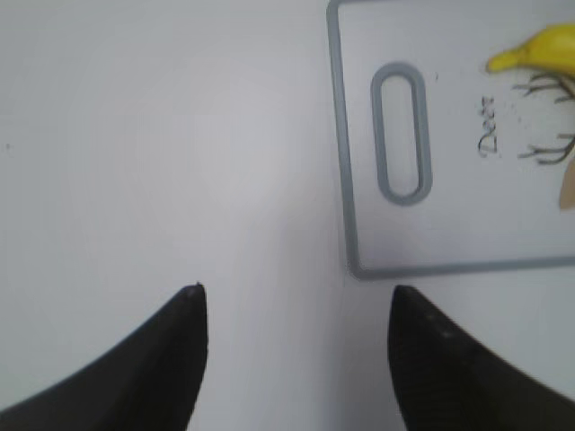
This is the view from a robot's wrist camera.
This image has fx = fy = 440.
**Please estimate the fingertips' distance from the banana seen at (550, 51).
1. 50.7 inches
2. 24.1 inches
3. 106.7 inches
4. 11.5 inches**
4.

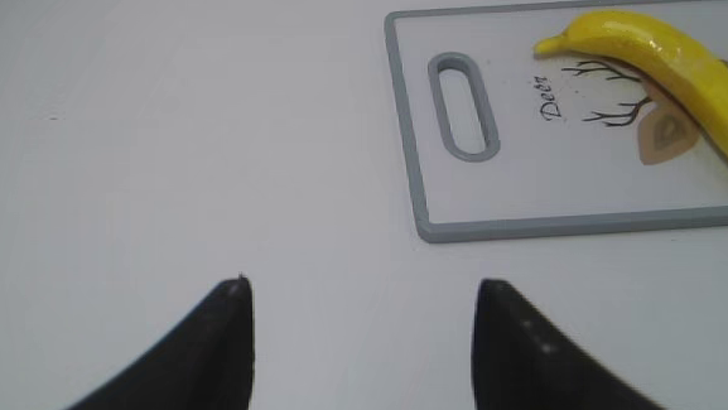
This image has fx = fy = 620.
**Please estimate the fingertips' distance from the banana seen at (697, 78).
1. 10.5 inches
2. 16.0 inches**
2.

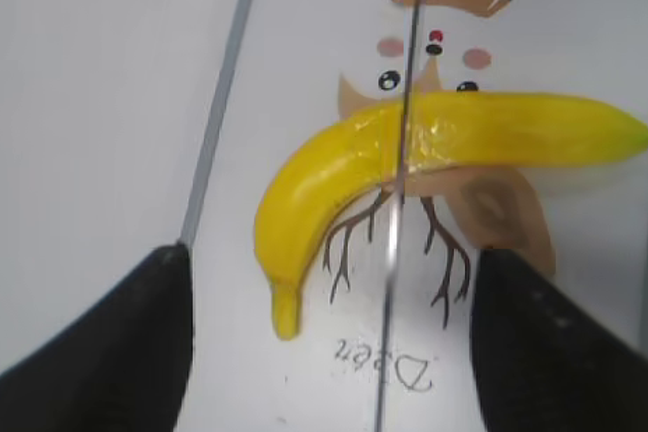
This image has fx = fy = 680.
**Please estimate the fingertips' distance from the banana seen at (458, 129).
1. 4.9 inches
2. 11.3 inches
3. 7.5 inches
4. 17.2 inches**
3.

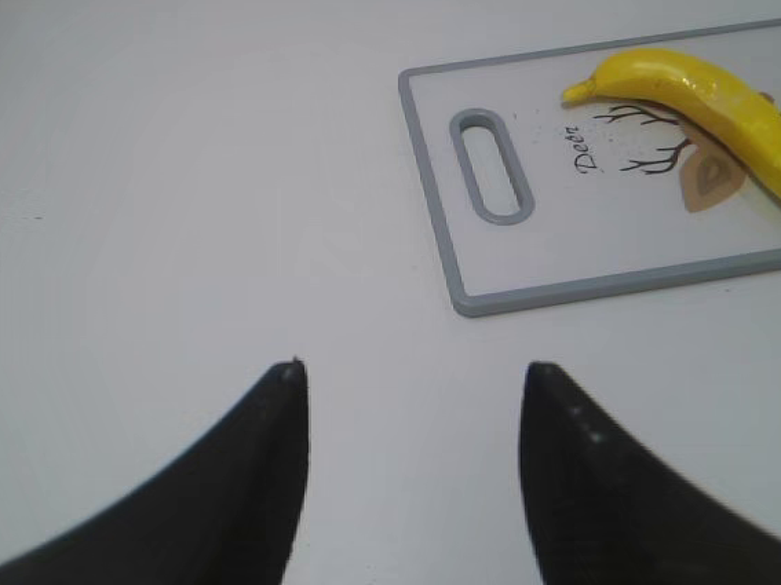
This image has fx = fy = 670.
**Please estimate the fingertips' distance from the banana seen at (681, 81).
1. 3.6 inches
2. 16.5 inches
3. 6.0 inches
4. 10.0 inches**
2.

